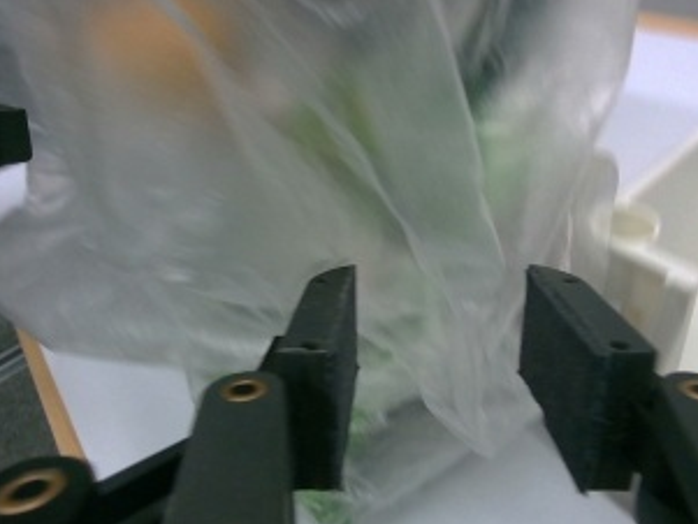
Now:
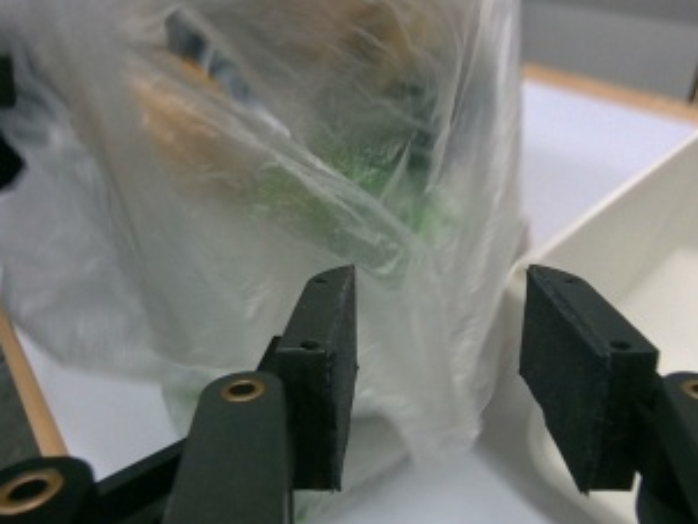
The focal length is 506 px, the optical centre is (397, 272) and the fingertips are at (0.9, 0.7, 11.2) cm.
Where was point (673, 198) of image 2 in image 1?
out of view
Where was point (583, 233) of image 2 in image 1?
[676, 171]
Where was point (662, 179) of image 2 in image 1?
out of view
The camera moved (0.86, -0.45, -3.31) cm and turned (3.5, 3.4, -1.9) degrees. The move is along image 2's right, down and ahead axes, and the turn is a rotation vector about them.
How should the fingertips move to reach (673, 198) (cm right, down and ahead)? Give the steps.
Match in image 1: out of view, so can't triangulate
Depth by eye: about 26.3 cm
Right of the camera: about 14.5 cm
Down from the camera: about -3.9 cm
From the fingertips = (right, down, depth) - fingertips = (14.5, -3.9, 26.3) - (0.9, 0.7, 11.2) = (13.6, -4.6, 15.1) cm
Between the fingers? no
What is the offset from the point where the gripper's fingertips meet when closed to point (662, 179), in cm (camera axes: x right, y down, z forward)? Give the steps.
Match in image 1: out of view, so can't triangulate
Depth by eye: about 24.2 cm
Right of the camera = (x - centre x) * depth / focal length = (662 - 397) * 24.2 / 506 = 12.7 cm
Down from the camera = (y - centre y) * depth / focal length = (179 - 272) * 24.2 / 506 = -4.4 cm
From the fingertips = (right, down, depth) - fingertips = (12.7, -4.4, 24.2) - (0.9, 0.7, 11.2) = (11.8, -5.1, 13.0) cm
Between the fingers? no
